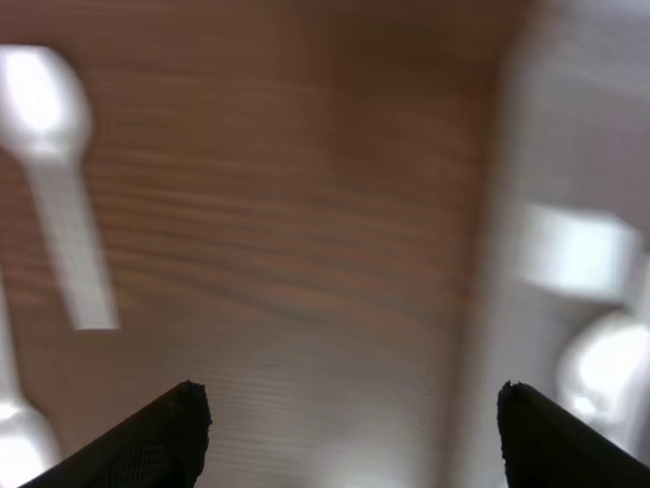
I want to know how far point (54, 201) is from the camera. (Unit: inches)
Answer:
11.2
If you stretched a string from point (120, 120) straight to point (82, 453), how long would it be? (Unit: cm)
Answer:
25.4
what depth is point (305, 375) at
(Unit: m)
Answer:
0.276
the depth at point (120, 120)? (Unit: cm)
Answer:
28.2
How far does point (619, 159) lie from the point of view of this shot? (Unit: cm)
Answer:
26.0
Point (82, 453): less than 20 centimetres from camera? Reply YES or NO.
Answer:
YES
